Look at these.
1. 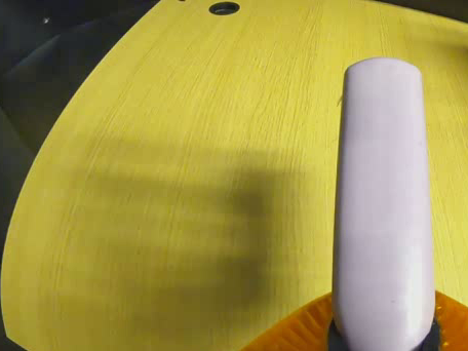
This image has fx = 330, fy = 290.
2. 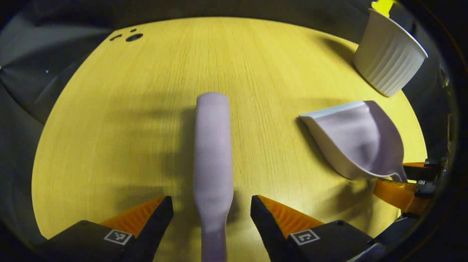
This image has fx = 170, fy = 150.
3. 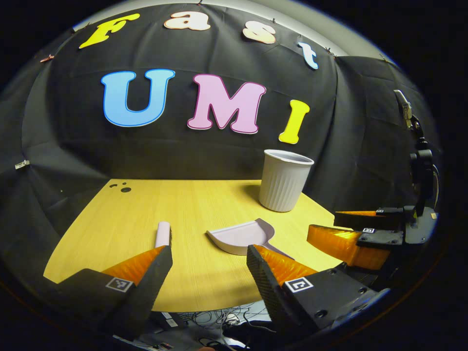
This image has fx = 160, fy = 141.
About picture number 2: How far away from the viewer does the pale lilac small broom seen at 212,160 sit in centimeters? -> 12.8 cm
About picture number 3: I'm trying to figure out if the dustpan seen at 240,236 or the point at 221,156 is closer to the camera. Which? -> the dustpan seen at 240,236
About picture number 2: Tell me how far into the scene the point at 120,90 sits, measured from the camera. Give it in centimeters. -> 22.1 cm
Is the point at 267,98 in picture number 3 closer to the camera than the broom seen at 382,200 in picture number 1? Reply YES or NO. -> NO
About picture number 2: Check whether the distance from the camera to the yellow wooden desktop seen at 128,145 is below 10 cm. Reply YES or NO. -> NO
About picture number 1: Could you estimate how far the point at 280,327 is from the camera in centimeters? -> 10.8 cm
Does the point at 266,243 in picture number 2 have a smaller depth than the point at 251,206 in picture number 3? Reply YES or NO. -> YES
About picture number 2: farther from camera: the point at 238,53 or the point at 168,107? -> the point at 238,53
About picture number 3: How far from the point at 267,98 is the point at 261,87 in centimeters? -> 7.4 cm
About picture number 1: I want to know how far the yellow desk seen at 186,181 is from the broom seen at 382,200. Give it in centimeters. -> 23.1 cm
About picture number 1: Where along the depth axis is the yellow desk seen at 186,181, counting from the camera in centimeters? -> 31.2 cm
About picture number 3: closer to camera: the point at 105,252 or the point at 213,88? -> the point at 105,252
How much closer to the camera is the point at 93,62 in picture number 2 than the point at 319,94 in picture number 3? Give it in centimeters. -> 47.0 cm
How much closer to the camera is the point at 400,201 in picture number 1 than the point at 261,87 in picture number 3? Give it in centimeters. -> 54.7 cm
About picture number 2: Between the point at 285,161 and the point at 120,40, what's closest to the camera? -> the point at 285,161
